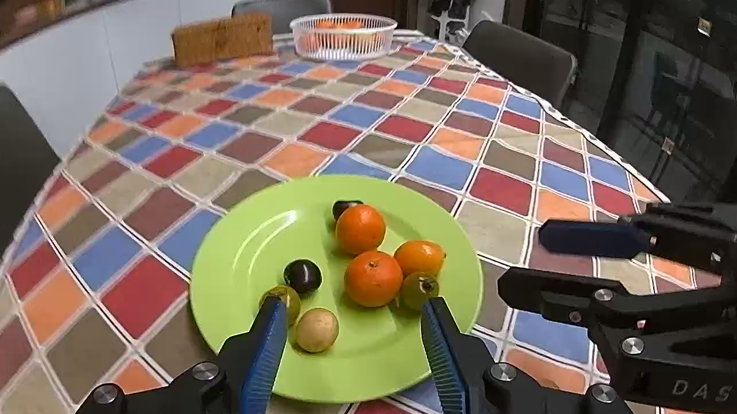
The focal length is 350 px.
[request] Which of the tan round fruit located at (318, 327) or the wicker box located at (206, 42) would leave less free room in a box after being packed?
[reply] The wicker box.
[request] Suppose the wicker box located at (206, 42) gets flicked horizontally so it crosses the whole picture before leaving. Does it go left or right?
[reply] Right.
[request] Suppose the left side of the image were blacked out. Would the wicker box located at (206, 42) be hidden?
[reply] Yes.
